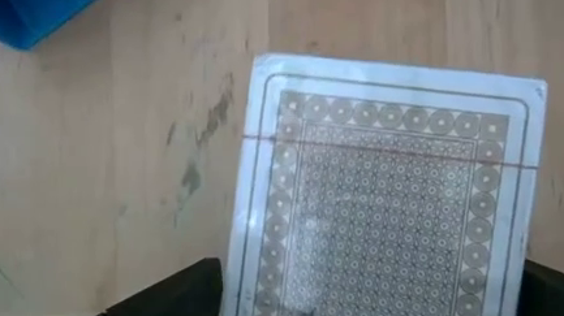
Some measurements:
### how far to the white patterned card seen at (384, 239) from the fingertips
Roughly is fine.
About 2 centimetres

